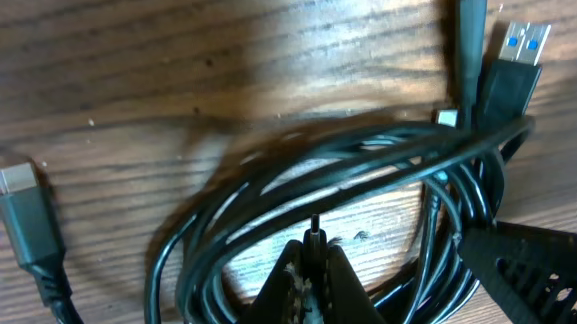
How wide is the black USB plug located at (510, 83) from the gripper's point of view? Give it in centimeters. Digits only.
1.6
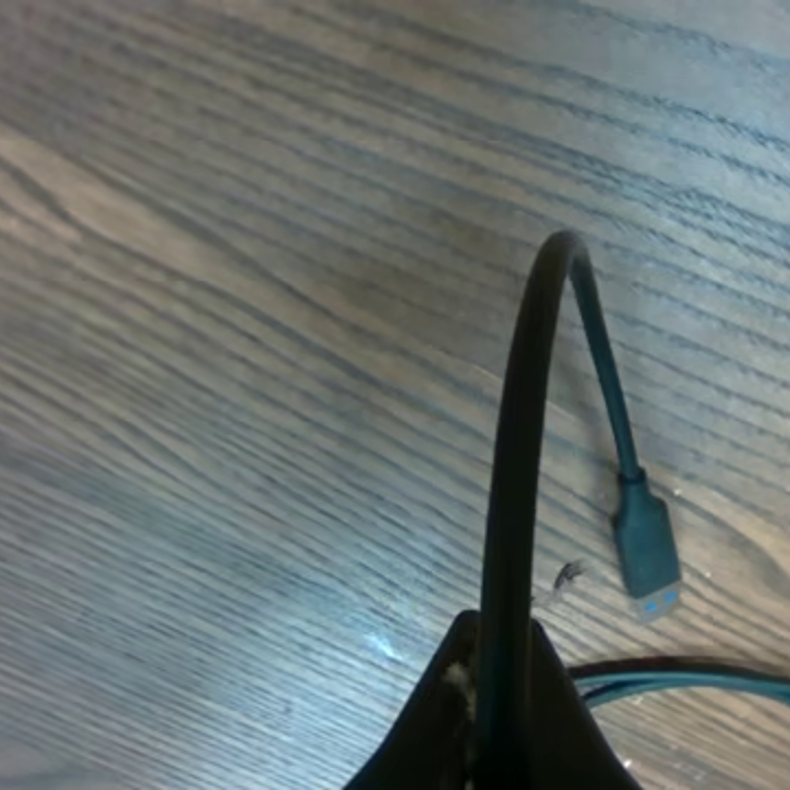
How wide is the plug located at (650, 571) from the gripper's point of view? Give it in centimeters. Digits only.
1.5
